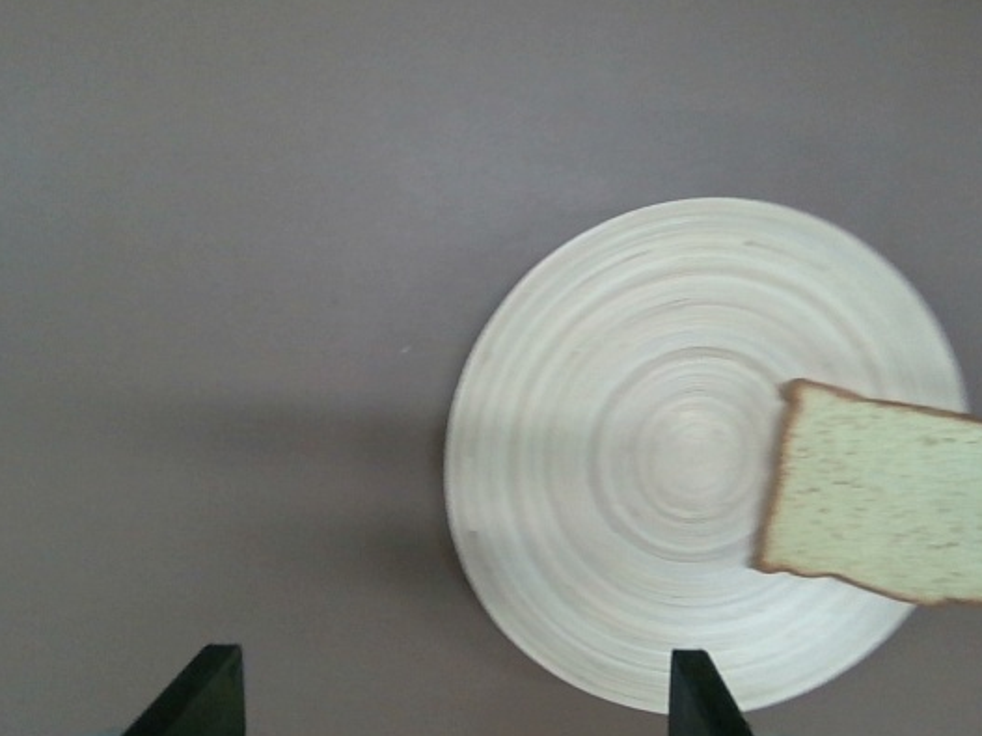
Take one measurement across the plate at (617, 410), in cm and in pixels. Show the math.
Real size ≈ 29.7 cm
Opposite edges: (627, 705), (764, 203)
Size in the image = sqrt((764 - 627)^2 + (705 - 203)^2) = 520 px
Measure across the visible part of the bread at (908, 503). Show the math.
Real size ≈ 10.7 cm
Opposite edges: (889, 595), (928, 409)
Size in the image = sqrt((928 - 889)^2 + (595 - 409)^2) = 190 px
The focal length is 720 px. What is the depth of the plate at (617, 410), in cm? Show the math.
Distance from the camera = focal length * real size / size in the image = 720 * 29.7 / 520 = 41.1 cm
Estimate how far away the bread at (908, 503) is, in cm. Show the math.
Distance from the camera = focal length * real size / size in the image = 720 * 10.7 / 190 = 40.5 cm
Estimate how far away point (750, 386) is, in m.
0.430
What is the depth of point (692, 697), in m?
0.129
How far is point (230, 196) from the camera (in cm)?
41.4
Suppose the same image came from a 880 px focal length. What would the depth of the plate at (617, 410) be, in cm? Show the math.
Distance from the camera = focal length * real size / size in the image = 880 * 29.7 / 520 = 50.3 cm
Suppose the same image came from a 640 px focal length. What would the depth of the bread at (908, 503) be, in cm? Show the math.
Distance from the camera = focal length * real size / size in the image = 640 * 10.7 / 190 = 36.0 cm
